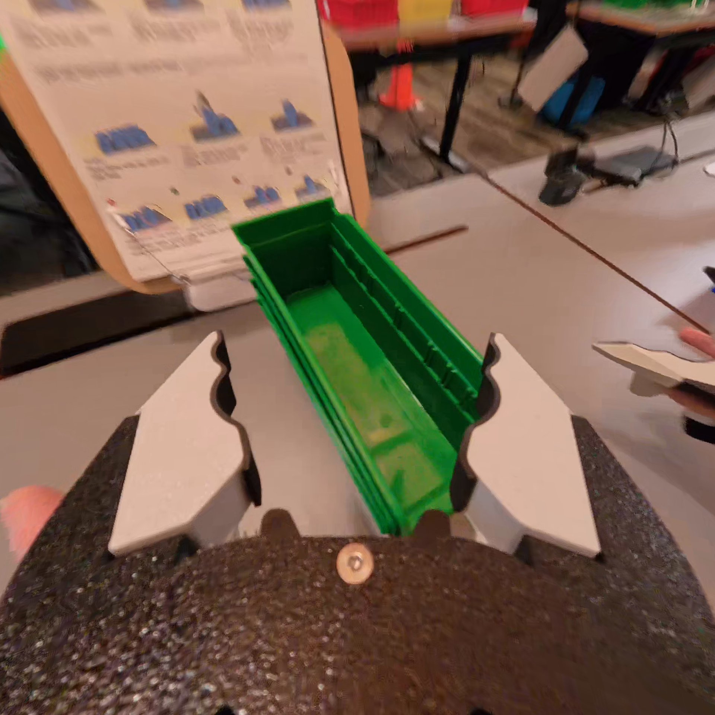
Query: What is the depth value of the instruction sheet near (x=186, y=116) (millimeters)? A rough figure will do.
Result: 316 mm
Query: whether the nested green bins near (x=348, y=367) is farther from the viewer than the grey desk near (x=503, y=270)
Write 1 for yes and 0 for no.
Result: 0
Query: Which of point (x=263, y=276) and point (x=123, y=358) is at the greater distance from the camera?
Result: point (x=123, y=358)
